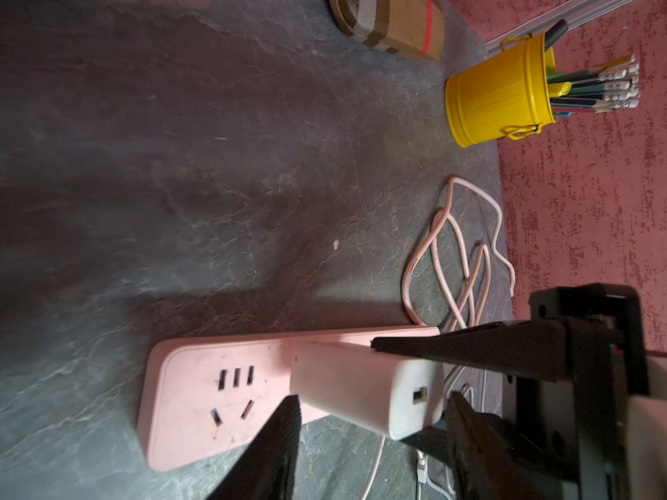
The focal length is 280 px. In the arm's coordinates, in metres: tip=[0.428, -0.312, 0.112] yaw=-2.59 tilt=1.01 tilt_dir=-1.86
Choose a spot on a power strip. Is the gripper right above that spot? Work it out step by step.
Power strip: pixel (191, 389)
Spot straight below the gripper: (266, 369)
Gap right in the picture: about -0.032 m
Gap up in the picture: about -0.001 m
Picture right, in the arm's axes = (cos(yaw), sin(yaw)) = (cos(-2.59), sin(-2.59)) = (-0.852, -0.524)
Picture up, in the arm's axes = (-sin(yaw), cos(yaw)) = (0.524, -0.852)
Move = gap right * picture right + gap up * picture up = -0.032 * (-0.852, -0.524) + (-0.001) * (0.524, -0.852) = (0.027, 0.018) m
Target = tip + move = (0.428, -0.312) + (0.027, 0.018) = (0.455, -0.294) m
Length of the move = sqrt(0.027^2 + 0.018^2) = 0.032 m
Lined up (within 0.02 m)? 0.032 >= 0.02, so no
